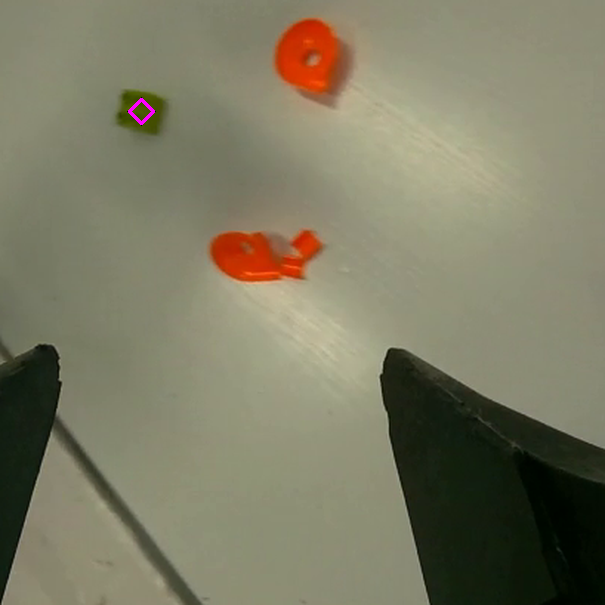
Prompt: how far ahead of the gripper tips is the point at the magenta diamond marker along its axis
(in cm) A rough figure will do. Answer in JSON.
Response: {"value_cm": 34}

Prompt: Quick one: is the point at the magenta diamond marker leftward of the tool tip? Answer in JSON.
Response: {"value": true}

